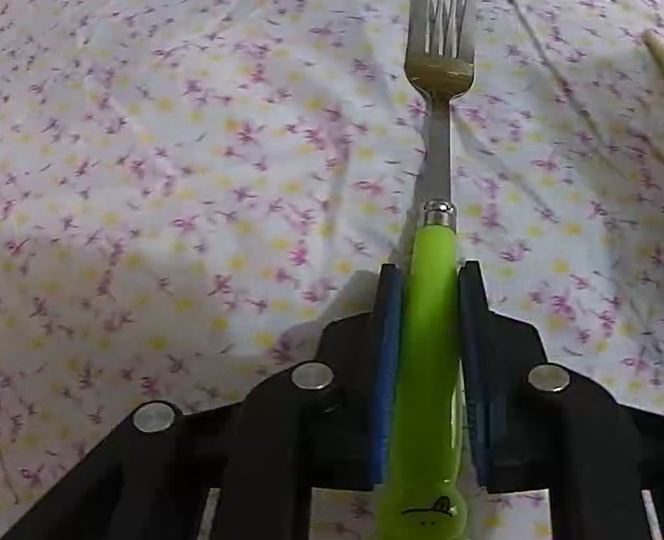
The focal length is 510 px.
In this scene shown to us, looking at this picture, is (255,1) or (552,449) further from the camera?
(255,1)

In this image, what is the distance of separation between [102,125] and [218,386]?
9.1 cm

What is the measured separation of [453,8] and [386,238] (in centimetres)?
7.7

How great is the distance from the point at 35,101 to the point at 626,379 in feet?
0.68

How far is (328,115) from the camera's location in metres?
0.15

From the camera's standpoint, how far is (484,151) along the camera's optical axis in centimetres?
14.5

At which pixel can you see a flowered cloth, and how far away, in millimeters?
(95, 90), 157 millimeters

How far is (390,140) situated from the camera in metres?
0.15

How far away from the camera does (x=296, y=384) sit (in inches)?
3.18

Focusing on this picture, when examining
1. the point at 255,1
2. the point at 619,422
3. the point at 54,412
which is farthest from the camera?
the point at 255,1

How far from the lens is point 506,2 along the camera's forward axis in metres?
0.17

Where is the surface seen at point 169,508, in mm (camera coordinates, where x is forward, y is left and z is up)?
(64, 24, -34)

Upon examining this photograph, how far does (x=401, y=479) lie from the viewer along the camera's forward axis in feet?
0.32

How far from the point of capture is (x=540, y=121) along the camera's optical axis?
148 mm

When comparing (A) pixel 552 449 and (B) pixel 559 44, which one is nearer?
(A) pixel 552 449

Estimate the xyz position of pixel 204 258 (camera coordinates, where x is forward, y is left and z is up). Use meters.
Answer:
(0.137, 0.035, 0.002)

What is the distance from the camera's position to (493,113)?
5.89 inches
